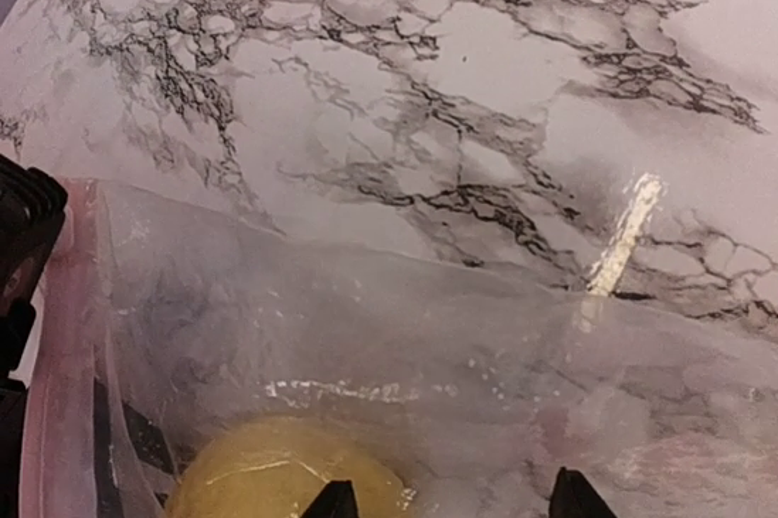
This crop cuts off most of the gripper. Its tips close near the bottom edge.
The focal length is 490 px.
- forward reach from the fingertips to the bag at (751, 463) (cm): 2.0
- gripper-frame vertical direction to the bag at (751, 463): down
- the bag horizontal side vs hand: right
